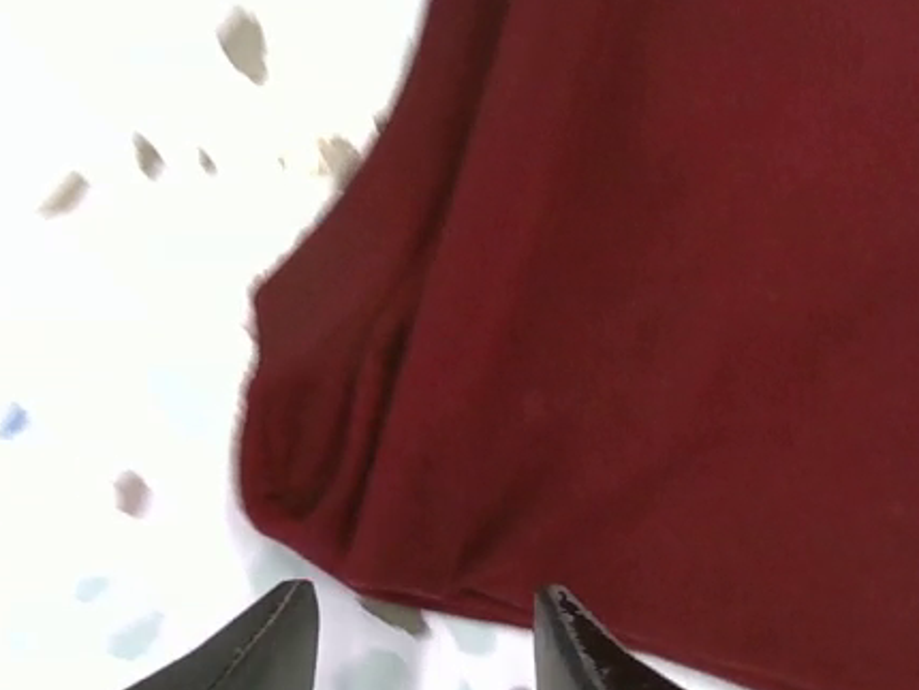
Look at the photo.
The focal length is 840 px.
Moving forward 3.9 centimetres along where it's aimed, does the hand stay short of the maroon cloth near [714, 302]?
Yes
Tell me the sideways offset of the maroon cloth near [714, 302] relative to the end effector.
6.4 centimetres to the right
